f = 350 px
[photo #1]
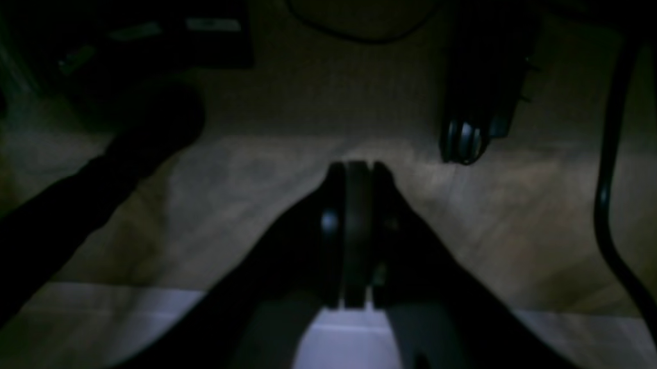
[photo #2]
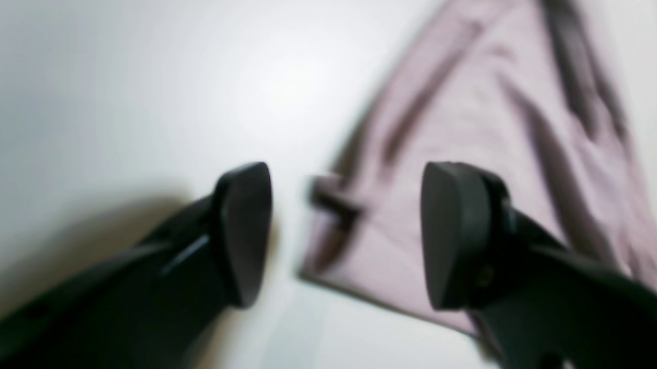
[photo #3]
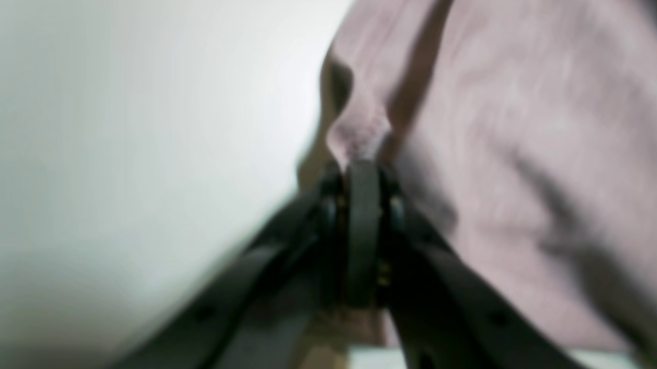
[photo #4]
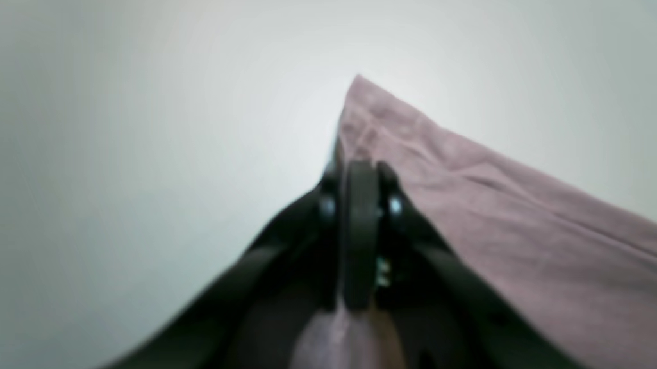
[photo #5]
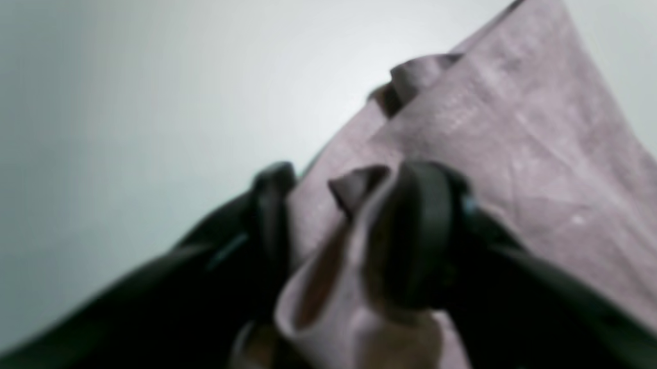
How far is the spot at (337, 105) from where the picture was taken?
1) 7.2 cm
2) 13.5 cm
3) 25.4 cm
2) 13.5 cm
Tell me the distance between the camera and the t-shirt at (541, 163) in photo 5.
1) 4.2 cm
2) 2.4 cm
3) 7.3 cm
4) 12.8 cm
4) 12.8 cm
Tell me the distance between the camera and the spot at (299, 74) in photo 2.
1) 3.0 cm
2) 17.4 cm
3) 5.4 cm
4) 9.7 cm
2) 17.4 cm
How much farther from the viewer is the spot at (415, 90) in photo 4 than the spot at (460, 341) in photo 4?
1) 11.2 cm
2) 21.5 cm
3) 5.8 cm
1) 11.2 cm
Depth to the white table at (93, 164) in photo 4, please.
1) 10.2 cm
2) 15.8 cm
2) 15.8 cm
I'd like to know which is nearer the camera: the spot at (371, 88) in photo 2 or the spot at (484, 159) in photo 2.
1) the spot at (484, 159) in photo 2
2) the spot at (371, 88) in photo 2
2) the spot at (371, 88) in photo 2
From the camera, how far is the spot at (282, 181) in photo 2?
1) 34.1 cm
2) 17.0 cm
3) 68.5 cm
2) 17.0 cm
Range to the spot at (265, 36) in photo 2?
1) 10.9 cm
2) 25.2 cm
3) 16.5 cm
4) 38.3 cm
3) 16.5 cm
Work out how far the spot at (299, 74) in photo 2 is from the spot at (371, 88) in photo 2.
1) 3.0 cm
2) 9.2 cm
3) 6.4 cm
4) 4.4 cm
4) 4.4 cm
